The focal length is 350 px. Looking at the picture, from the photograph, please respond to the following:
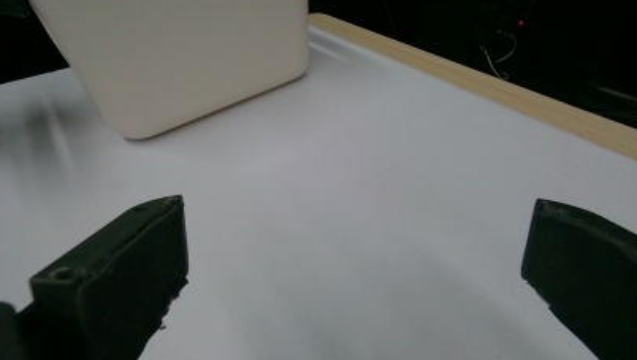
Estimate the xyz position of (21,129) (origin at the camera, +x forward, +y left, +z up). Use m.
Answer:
(0.381, 0.330, 0.056)

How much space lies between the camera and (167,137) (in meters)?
0.36

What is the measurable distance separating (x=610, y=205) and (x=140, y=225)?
0.33m

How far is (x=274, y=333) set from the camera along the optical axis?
206mm

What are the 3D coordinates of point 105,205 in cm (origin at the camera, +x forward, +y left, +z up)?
(29.1, 18.1, -2.2)

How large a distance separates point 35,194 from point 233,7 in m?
0.25

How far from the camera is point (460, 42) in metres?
1.44

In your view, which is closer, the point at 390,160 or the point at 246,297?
the point at 246,297

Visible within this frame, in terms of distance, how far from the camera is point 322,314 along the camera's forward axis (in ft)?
0.70

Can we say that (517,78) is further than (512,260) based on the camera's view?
Yes

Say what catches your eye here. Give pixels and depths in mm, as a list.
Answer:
- bin [181,45]: 317 mm

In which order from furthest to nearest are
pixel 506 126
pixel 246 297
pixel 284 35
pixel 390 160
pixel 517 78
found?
pixel 517 78 > pixel 284 35 > pixel 506 126 > pixel 390 160 > pixel 246 297

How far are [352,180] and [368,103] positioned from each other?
0.13 meters

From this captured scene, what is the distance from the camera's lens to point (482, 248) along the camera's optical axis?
0.792 feet

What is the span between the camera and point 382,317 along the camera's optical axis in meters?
0.21

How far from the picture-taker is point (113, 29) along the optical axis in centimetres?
27.7

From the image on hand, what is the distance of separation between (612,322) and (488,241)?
19.2cm

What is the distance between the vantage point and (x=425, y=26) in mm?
1349
